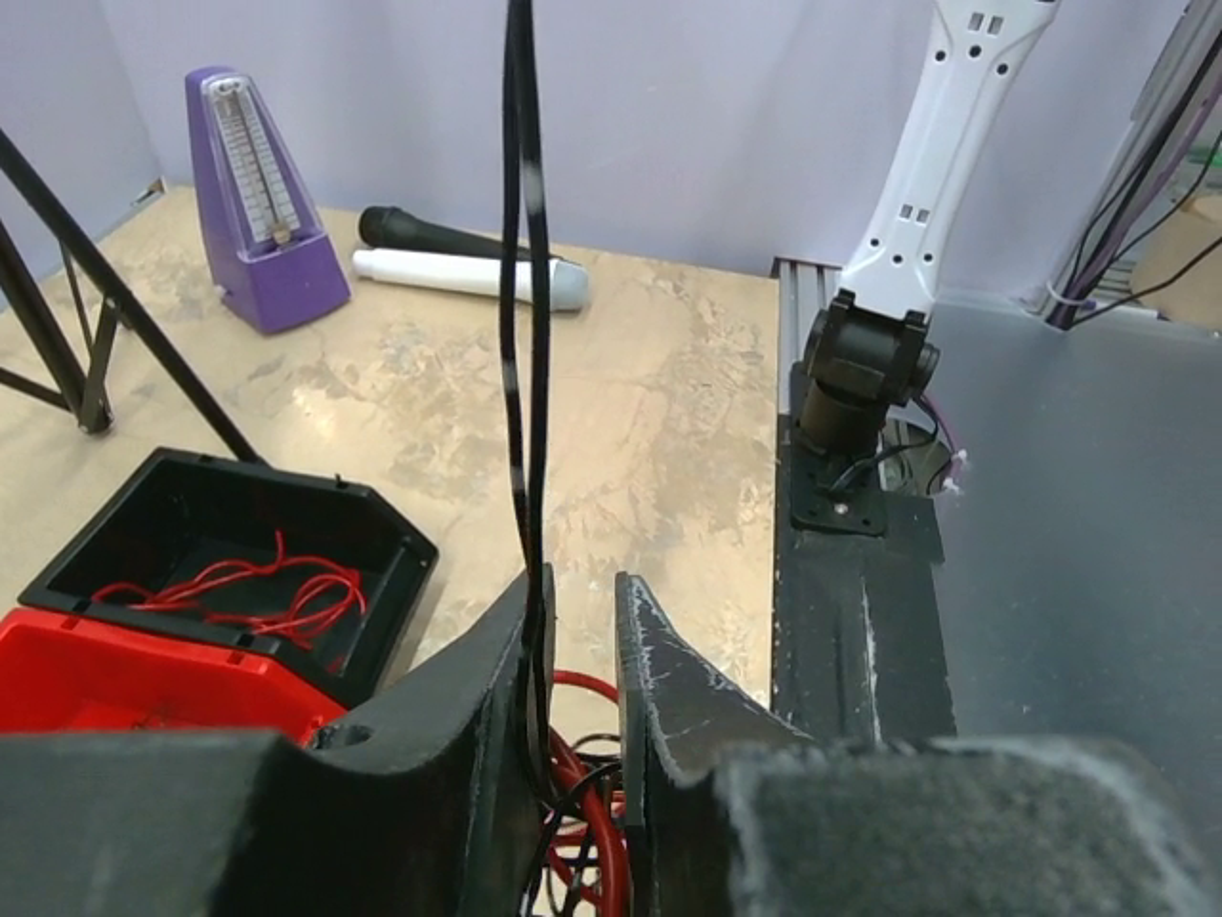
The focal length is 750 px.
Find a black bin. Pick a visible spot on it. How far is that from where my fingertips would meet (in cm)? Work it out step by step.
Where the fingertips would meet: at (581, 587), depth: about 14.8 cm
Black bin: at (193, 511), depth: about 48.1 cm
Forward = object depth - fingertip depth = 48.1 - 14.8 = 33.3 cm
Right of the fingertips: about -27.1 cm
Down from the fingertips: about 0.6 cm
Distance = sqrt(forward^2 + right^2 + down^2) = sqrt(33.3^2 + (-27.1)^2 + 0.6^2) = 42.9 cm
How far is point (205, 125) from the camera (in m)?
0.582
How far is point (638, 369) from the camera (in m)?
0.683
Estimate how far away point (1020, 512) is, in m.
0.580
